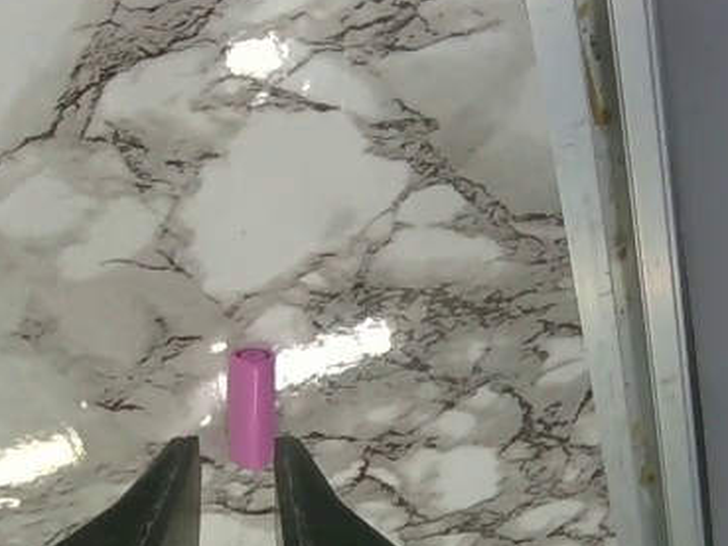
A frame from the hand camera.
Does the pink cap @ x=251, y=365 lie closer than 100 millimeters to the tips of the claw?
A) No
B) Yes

B

